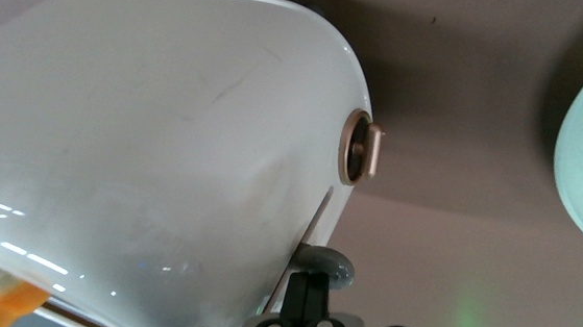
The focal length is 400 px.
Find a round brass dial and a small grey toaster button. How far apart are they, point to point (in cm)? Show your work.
Round brass dial: at (361, 148), depth ≈ 20.3 cm
Small grey toaster button: at (324, 265), depth ≈ 15.8 cm
Offset across the image ≈ 4.9 cm
Depth offset = 20.3 − 15.8 = 4.5 cm
Total distance = √(offset across the image² + depth offset²) = √(4.9² + 4.5²) = 6.7 cm
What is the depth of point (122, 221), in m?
0.12
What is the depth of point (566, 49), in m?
0.17
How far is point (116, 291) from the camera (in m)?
0.12
